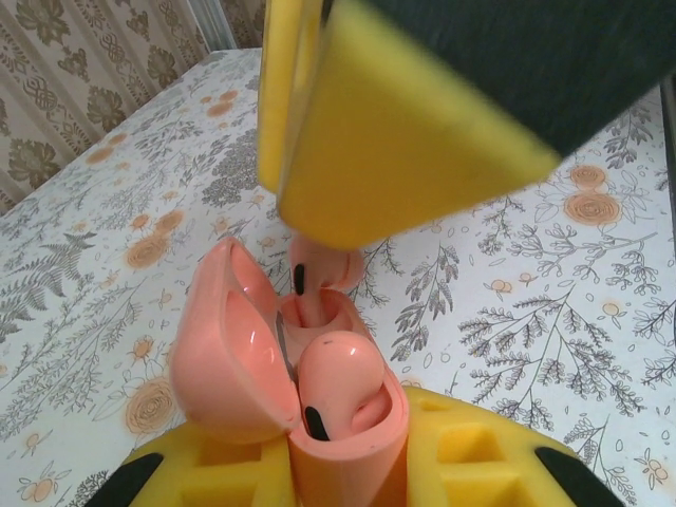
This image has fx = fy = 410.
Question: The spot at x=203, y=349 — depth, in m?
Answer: 0.057

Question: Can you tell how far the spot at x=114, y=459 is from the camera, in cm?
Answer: 26.4

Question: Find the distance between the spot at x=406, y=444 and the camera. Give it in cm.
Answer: 6.6

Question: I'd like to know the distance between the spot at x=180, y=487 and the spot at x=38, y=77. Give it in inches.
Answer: 27.0

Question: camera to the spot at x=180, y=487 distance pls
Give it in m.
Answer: 0.055

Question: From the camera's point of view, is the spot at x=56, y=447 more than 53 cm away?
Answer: no

